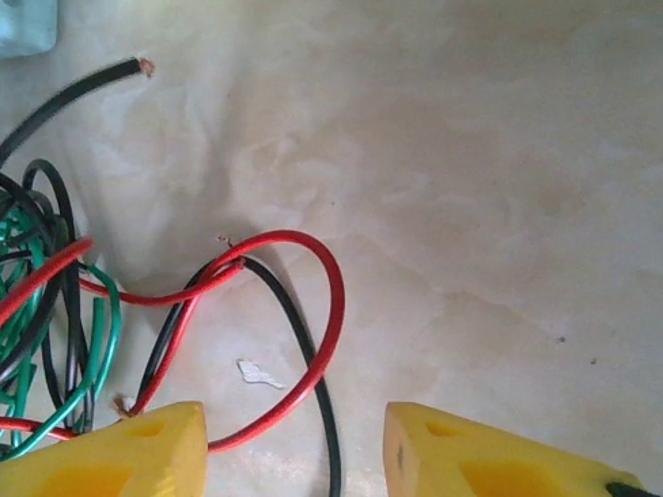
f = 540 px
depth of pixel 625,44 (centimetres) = 12.3
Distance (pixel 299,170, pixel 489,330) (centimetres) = 6.8
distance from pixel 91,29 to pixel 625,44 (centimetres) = 16.9
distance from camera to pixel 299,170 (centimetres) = 15.6
